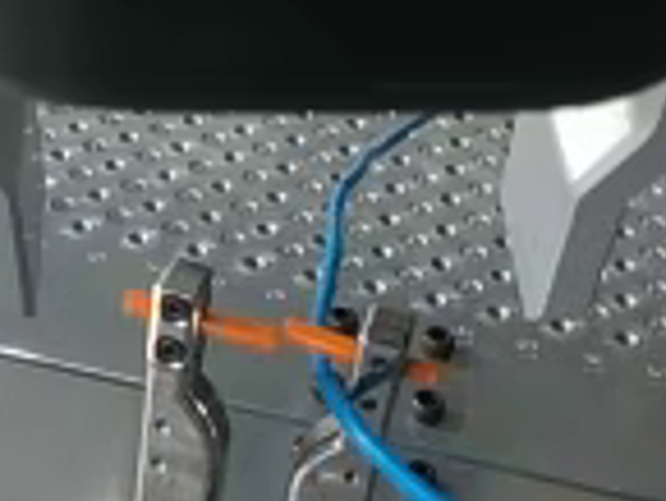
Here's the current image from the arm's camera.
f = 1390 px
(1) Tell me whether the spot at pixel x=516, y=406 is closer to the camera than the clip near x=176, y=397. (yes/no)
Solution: No
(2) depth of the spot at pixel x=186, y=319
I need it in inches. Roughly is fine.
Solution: 7 in from the camera.
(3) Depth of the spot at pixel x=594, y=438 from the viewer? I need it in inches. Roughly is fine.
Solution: 16 in.
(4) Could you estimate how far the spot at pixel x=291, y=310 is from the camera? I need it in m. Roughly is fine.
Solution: 0.44 m or so.
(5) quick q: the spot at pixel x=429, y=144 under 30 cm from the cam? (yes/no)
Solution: No
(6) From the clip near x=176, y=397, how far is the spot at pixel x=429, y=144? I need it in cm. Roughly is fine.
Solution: 36 cm
